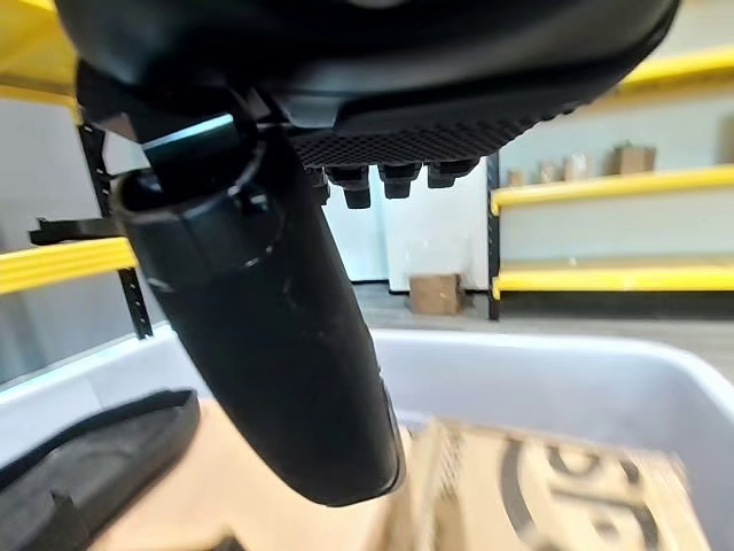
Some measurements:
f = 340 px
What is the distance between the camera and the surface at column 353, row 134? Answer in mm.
64
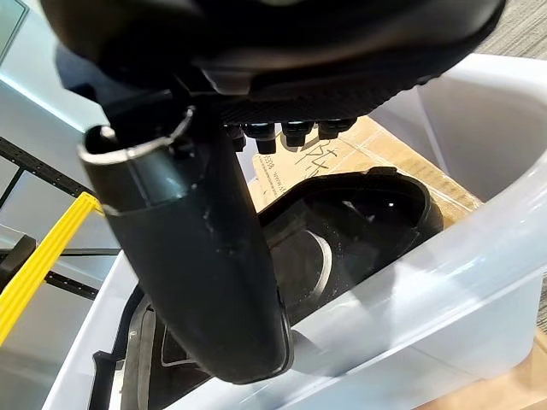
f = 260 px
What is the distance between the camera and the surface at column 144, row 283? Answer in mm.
63
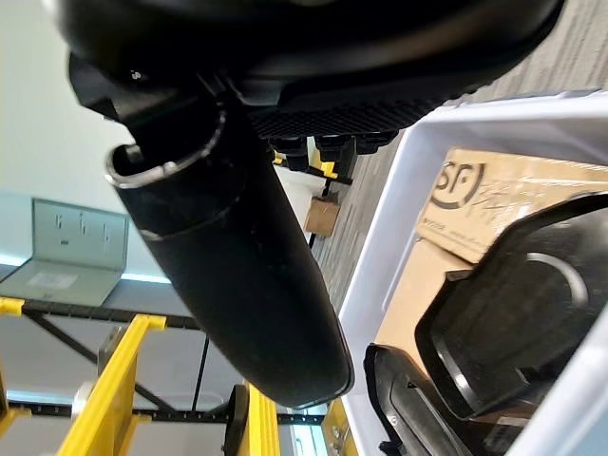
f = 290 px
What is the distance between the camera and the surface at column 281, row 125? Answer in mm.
68
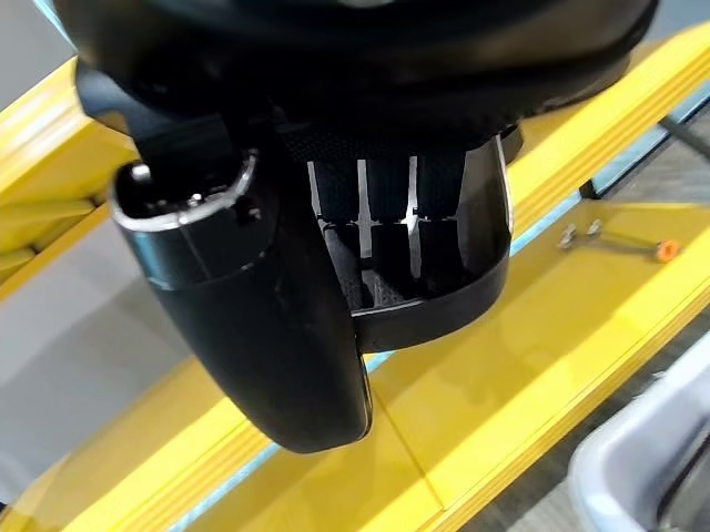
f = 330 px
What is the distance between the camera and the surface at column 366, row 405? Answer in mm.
89
